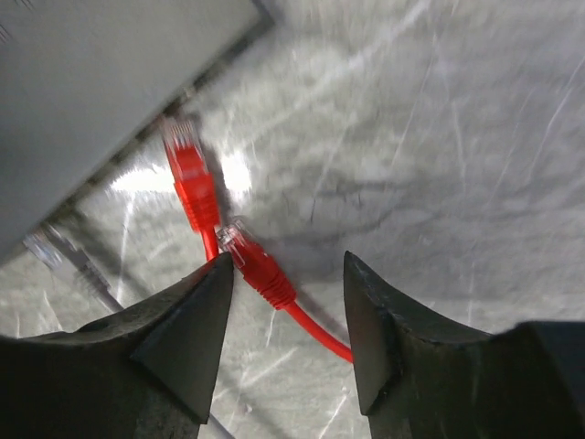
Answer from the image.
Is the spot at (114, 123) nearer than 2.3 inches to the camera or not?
no
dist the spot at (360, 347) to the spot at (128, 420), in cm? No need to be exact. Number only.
6
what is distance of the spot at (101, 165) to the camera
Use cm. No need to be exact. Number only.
12
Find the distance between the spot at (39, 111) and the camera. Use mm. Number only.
117
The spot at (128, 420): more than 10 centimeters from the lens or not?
no
